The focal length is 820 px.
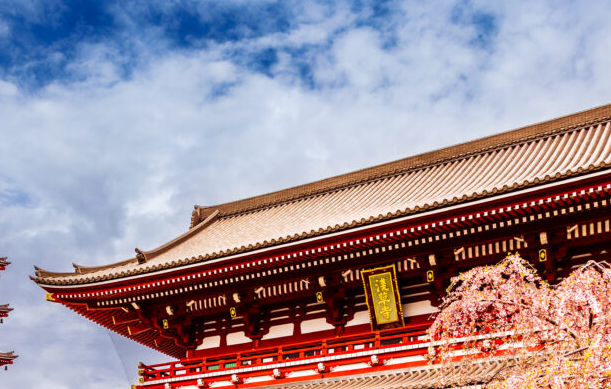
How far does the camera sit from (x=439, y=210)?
50.9ft

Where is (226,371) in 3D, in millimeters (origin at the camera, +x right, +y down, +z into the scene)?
(-1761, 3948, 18132)

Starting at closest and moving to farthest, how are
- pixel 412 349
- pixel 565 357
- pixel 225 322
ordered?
pixel 565 357 < pixel 412 349 < pixel 225 322

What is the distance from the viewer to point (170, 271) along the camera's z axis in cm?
1809

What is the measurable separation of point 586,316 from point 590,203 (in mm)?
4383

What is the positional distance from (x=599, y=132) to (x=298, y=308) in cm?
924

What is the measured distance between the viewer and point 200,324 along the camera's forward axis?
19.6 m

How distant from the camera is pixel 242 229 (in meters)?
24.1

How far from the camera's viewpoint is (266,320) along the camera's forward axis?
1876 cm

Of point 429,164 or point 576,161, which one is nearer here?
point 576,161

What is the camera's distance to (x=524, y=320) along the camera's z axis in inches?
447

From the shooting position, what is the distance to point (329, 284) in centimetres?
1763

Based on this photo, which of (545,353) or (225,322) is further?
(225,322)

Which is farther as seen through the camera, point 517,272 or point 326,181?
point 326,181

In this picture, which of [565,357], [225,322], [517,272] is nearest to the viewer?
[565,357]

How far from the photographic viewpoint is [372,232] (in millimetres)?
16243

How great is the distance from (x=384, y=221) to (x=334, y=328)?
3.19 m

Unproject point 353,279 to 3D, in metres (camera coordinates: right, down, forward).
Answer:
(1.01, 1.80, 17.35)

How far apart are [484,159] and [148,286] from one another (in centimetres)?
1003

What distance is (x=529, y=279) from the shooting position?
12193 mm

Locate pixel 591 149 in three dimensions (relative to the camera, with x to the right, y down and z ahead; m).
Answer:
(6.77, -1.06, 19.85)

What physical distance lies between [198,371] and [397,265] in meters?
5.44

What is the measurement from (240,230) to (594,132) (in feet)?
32.9
